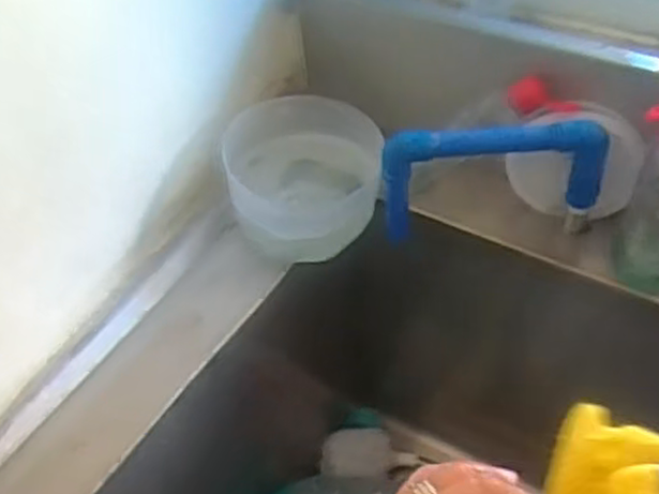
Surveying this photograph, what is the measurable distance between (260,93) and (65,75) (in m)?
0.273

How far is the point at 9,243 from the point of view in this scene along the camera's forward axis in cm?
53.9

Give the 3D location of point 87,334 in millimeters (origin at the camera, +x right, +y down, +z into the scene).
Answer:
(-195, 71, 625)

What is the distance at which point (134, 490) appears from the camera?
611 millimetres

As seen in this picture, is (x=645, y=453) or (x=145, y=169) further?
(x=145, y=169)

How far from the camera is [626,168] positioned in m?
0.646

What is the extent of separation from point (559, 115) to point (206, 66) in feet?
0.994

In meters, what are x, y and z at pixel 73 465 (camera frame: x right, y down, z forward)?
(-0.184, 0.157, 0.559)

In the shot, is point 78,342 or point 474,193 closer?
point 78,342

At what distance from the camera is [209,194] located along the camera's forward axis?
2.419 ft

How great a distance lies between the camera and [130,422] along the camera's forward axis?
0.574 m

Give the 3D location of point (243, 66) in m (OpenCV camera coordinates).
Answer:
(-0.082, -0.172, 0.741)

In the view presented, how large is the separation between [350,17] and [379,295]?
0.300 meters

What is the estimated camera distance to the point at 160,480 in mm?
652

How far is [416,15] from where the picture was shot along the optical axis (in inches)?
27.85

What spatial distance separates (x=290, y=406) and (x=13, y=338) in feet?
1.441

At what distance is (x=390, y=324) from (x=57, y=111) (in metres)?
0.491

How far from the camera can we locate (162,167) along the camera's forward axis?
672 millimetres

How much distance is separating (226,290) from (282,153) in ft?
0.545

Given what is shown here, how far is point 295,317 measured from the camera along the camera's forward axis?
85.1 cm

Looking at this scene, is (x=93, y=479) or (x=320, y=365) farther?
(x=320, y=365)

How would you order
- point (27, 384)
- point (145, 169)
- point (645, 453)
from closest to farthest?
point (645, 453) < point (27, 384) < point (145, 169)

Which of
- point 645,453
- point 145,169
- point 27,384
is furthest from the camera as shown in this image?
point 145,169
